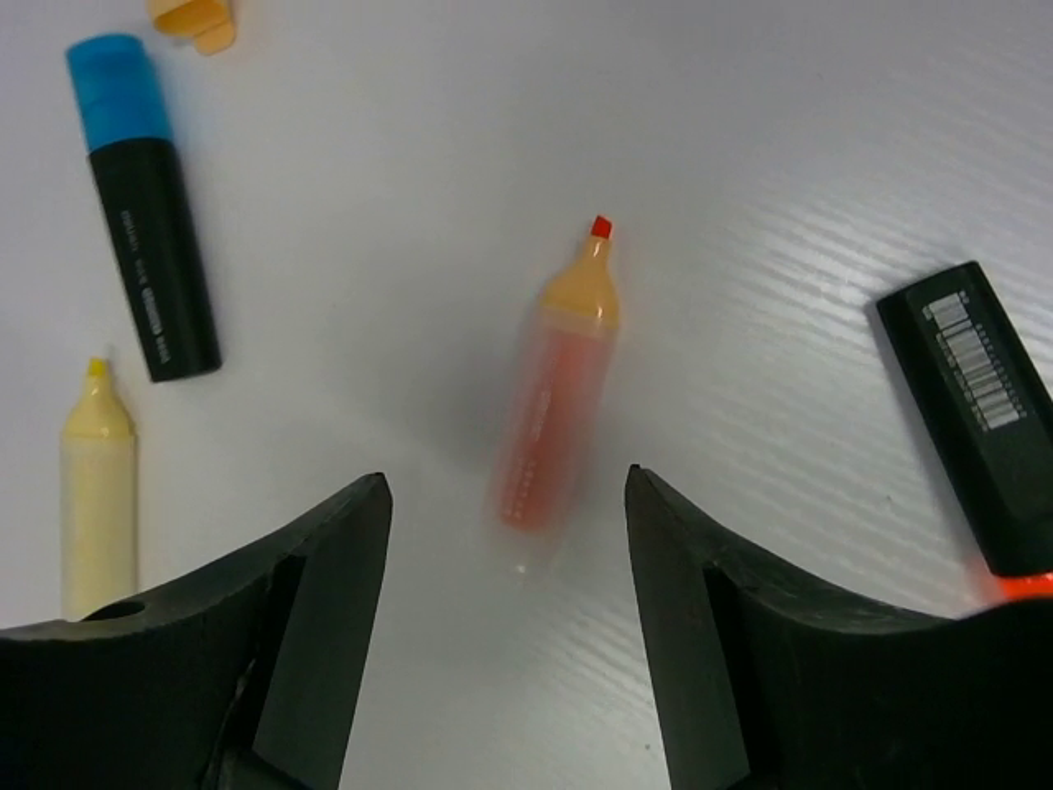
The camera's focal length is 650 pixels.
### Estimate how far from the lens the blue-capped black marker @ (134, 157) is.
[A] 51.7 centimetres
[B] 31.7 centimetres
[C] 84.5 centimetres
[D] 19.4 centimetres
[D]

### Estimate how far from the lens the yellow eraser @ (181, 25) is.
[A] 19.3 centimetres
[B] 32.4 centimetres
[A]

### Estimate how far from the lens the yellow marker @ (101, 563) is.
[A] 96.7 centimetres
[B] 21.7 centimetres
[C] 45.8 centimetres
[B]

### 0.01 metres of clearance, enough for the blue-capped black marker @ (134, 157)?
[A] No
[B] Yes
[A]

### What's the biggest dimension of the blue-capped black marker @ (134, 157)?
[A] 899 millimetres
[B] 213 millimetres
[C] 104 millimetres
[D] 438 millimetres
[C]

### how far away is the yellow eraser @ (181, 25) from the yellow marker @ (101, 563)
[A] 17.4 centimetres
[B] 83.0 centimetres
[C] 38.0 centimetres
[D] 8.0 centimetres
[A]

